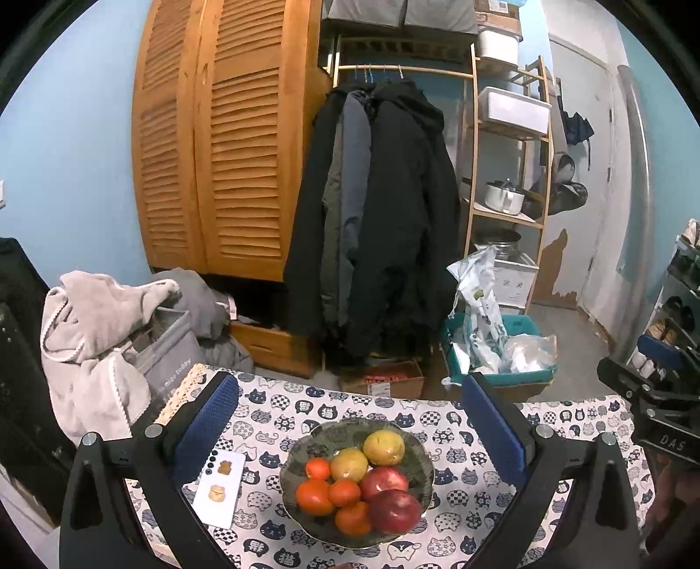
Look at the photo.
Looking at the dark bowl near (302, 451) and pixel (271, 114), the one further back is pixel (271, 114).
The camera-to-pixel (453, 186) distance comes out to 84.6 cm.
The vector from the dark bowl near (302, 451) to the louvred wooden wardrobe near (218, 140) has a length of 85.0 cm.
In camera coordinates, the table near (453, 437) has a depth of 42.1 cm.
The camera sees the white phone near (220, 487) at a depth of 33.1 cm.
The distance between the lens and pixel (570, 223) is 130.1 cm.
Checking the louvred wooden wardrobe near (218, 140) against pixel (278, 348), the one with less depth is the louvred wooden wardrobe near (218, 140).
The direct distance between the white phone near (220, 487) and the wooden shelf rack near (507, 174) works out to 136.5 cm.
